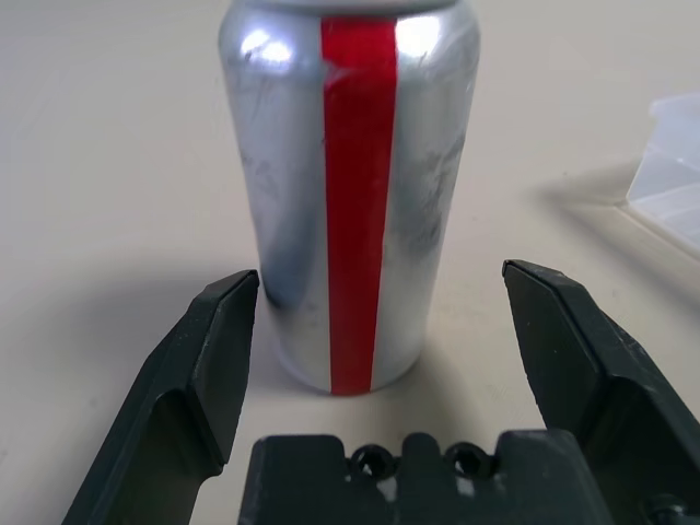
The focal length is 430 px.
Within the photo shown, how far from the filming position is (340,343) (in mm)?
117

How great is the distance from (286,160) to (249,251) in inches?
3.86

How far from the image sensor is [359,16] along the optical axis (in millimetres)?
70

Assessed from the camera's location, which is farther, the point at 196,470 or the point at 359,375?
the point at 359,375

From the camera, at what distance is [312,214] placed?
0.090m

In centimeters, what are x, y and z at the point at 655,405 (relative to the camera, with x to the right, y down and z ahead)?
(5.0, 2.3, 7.0)

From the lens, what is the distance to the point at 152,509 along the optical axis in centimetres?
7.1

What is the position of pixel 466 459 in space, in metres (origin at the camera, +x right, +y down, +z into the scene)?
(0.017, 0.029, 0.064)

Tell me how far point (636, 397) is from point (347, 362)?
0.070 metres

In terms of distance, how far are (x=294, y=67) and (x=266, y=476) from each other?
6.4 cm

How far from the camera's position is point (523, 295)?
0.110 meters

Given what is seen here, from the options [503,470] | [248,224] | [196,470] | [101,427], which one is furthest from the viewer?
[248,224]

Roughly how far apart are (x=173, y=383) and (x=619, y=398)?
0.263 feet

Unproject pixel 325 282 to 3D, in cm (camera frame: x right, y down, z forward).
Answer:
(-0.6, 0.4, 10.3)

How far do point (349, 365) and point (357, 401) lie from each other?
15 mm

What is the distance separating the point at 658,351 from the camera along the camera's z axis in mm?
145

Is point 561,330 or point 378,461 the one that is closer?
point 378,461

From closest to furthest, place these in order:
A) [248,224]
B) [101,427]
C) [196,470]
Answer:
1. [196,470]
2. [101,427]
3. [248,224]

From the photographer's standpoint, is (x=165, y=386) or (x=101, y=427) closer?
(x=165, y=386)

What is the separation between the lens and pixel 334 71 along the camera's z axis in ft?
0.235

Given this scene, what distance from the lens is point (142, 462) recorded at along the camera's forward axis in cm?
6.9

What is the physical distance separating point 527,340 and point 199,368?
77 millimetres

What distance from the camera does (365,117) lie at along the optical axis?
7.8 cm
